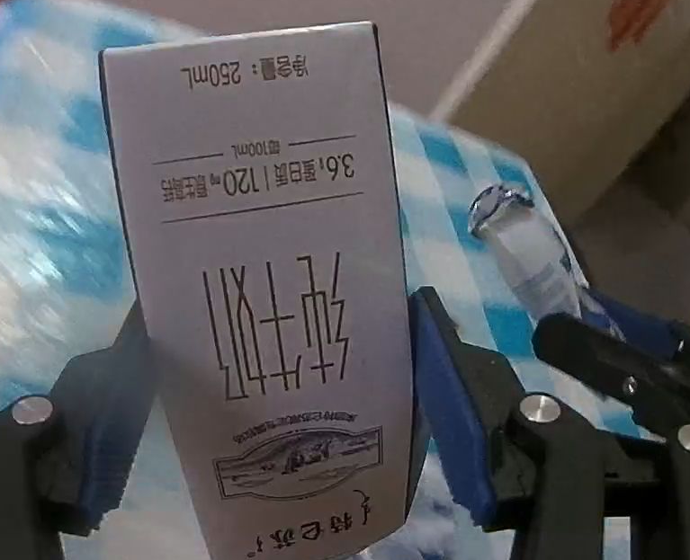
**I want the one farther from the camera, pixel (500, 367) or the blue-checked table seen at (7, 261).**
blue-checked table seen at (7, 261)

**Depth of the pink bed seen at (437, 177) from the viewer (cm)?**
Not in the image

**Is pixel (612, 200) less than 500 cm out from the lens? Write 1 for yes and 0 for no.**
1

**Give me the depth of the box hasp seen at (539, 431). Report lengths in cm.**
Box hasp not visible

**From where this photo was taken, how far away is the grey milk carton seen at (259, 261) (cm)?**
10.1

